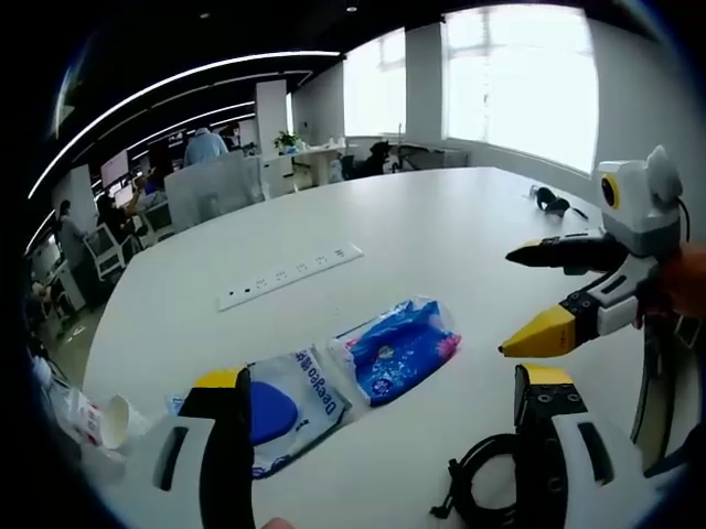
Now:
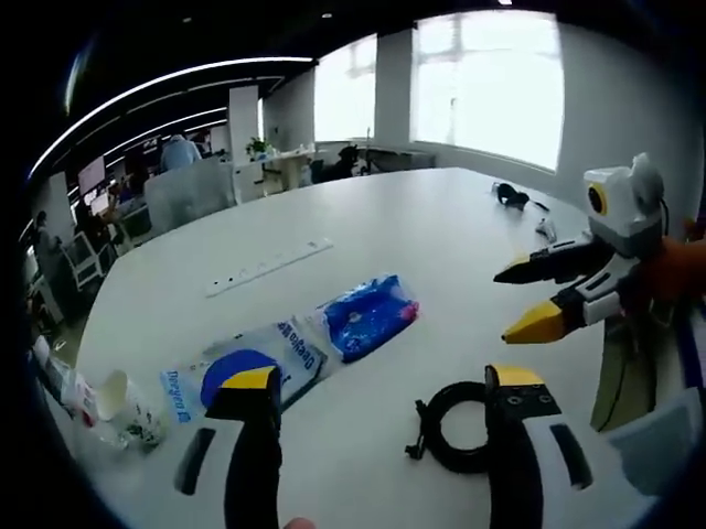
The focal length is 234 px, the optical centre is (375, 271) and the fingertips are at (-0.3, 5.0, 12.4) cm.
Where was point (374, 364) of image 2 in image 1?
[405, 409]
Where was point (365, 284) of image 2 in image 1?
[399, 308]
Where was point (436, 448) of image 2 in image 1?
[464, 511]
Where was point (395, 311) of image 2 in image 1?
[432, 346]
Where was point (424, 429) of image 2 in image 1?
[453, 490]
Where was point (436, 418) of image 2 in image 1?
[468, 477]
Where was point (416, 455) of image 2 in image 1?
[442, 515]
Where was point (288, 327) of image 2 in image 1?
[307, 360]
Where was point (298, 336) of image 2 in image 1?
[318, 373]
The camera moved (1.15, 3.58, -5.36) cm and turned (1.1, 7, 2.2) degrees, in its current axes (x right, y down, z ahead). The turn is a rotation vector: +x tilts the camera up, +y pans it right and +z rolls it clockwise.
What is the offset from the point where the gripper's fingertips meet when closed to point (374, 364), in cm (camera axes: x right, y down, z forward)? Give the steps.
In image 1: (405, 409)
Lens distortion: too large to triangulate
Depth ≈ 26.4 cm
Right of the camera ≈ -0.1 cm
Down from the camera ≈ 11.1 cm
From the fingertips = (right, down, depth) − fingertips = (-0.1, 11.1, 26.4) − (-0.3, 5.0, 12.4) = (0.2, 6.1, 14.0) cm
If I closed now, would that point be between the fingertips? no
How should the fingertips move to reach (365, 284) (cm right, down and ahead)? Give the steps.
In image 1: (399, 308)
Lens distortion: small
Corrected for the turn = (399, 308) rotated by (-1.1, -7, -2.2) degrees = (372, 312)
Disparity in y = 312 − 284 = 28 px
Pixels from centre = 312 − 271 = 41 px
Depth = (focal length × move down − pixels from centre × move ahead) / disparity = (234 × 3.58 − 41 × (-5.36)) / 28 = (837.72 − (-219.76)) / 28 = 1057.48 / 28 = 37.8 cm
Right of the camera = (x − centre x) × depth / focal length = (365 − 375) × 37.8 / 234 = -1.6 cm
Down from the camera = (y − centre y) × depth / focal length = (284 − 271) × 37.8 / 234 = 2.1 cm
From the fingertips = (right, down, depth) − fingertips = (-1.6, 2.1, 37.8) − (-0.3, 5.0, 12.4) = (-1.3, -2.9, 25.4) cm
If I closed now, would that point be between the fingertips? no
